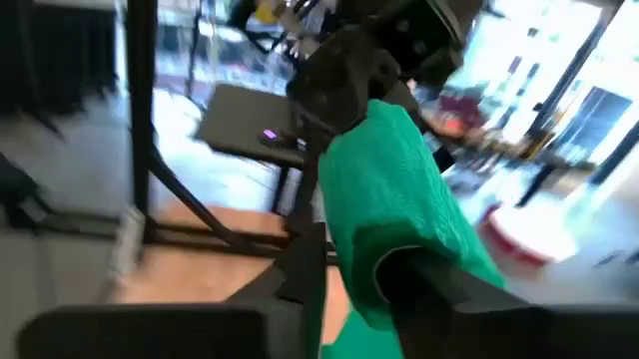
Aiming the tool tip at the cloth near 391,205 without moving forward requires 7 mm to the right and 19 mm up.
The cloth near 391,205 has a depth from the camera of 86 mm.
